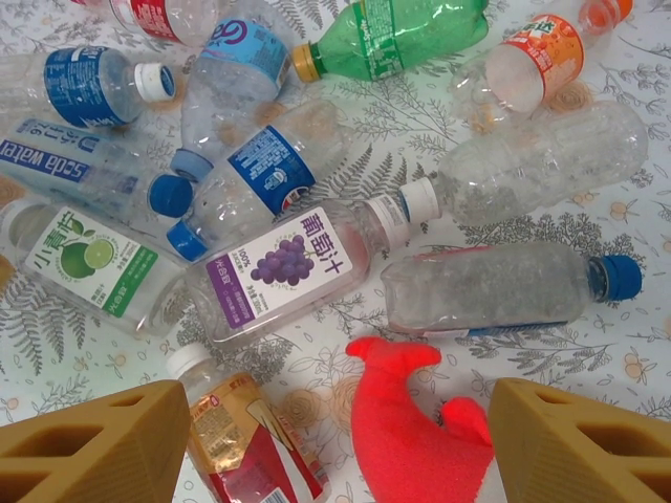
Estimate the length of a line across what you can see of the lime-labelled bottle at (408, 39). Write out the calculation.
Real span ≈ 13.4 cm
Opposite edges: (318, 41), (482, 38)
Apparent span = √((482 − 318)² + (41 − 38)²) = 164 px
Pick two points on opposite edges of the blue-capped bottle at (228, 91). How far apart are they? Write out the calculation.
Real span ≈ 5.9 cm
Opposite edges: (192, 70), (256, 108)
Apparent span = √((256 − 192)² + (108 − 70)²) = 74 px
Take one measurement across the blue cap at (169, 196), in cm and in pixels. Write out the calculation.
Real span ≈ 3.0 cm
Opposite edges: (165, 215), (175, 177)
Apparent span = √((175 − 165)² + (215 − 177)²) = 39 px
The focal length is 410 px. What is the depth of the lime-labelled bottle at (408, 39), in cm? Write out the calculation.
Depth = focal length × real span ÷ apparent span = 410 × 13.4 ÷ 164 = 33.5 cm
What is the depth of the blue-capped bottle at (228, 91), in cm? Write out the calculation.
Depth = focal length × real span ÷ apparent span = 410 × 5.9 ÷ 74 = 32.7 cm
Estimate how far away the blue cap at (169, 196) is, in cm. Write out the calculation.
Depth = focal length × real span ÷ apparent span = 410 × 3.0 ÷ 39 = 31.5 cm
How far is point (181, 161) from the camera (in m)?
0.320
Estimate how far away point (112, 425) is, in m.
0.070
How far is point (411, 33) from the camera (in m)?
0.320
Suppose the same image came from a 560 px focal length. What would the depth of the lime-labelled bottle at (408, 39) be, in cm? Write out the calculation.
Depth = focal length × real span ÷ apparent span = 560 × 13.4 ÷ 164 = 45.8 cm
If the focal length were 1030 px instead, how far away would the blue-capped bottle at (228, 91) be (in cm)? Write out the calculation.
Depth = focal length × real span ÷ apparent span = 1030 × 5.9 ÷ 74 = 82.1 cm
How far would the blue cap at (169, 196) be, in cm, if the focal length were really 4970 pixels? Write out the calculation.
Depth = focal length × real span ÷ apparent span = 4970 × 3.0 ÷ 39 = 382.3 cm
